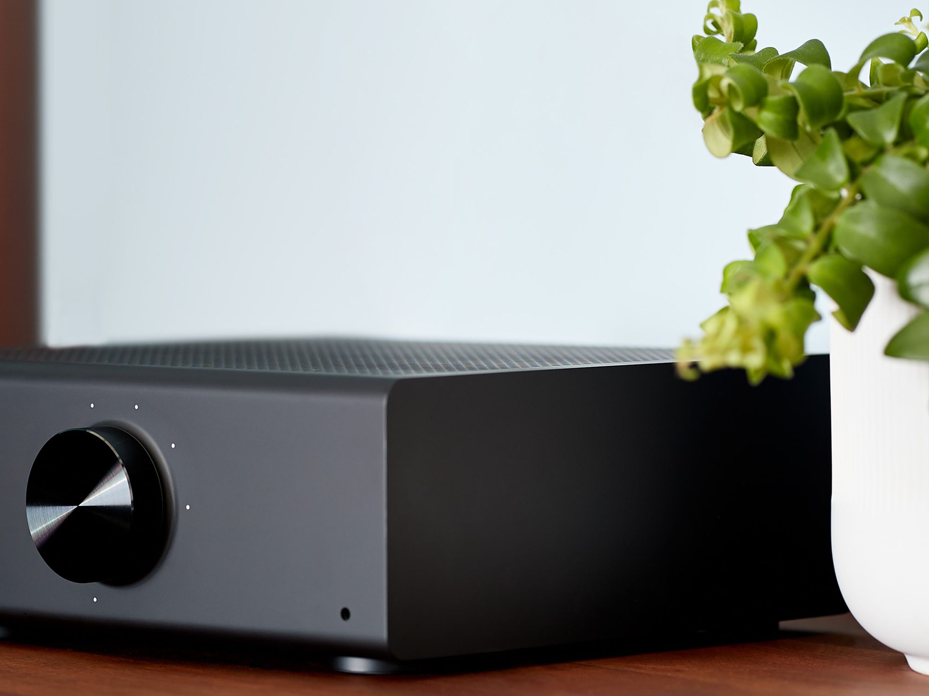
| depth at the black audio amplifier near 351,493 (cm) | 81.1 |
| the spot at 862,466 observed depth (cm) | 83.0 |
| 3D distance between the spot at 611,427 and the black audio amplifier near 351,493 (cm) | 10.9 |
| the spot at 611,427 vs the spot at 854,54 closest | spot at 611,427 |
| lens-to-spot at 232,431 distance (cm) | 83.8 |
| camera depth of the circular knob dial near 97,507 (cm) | 85.0 |
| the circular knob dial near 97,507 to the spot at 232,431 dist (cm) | 5.8 |
